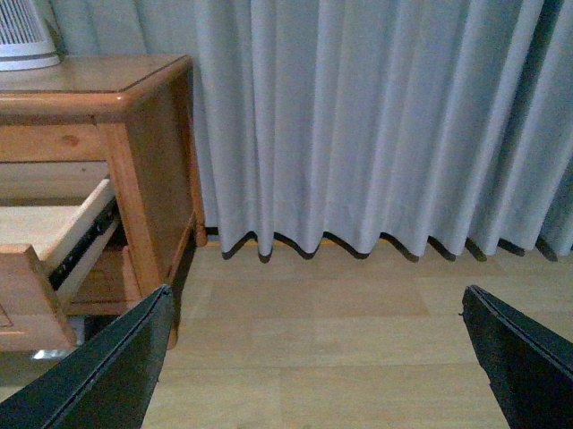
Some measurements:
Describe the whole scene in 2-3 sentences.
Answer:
A wooden cabinet with a pulled-out drawer is on the left, with part of a white ribbed object on top of it. A blue-grey pleated curtain hangs across the back, ending just above a light tan floor that is mostly empty. Two black, mesh-like gripper fingers reach in from the lower left and lower right.
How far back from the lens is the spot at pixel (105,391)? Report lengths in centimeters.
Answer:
6.9
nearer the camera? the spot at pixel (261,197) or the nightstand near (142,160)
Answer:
nightstand near (142,160)
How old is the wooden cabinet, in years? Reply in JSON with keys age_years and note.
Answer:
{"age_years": null, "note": "can't tell the cabinet's age from a photo"}
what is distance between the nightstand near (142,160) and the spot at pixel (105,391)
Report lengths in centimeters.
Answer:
50.9
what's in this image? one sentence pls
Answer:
A brown wooden cabinet with an open drawer stands at the left of a room with a pale floor and a long blue-grey curtain, with two dark gripper fingers at the bottom corners.
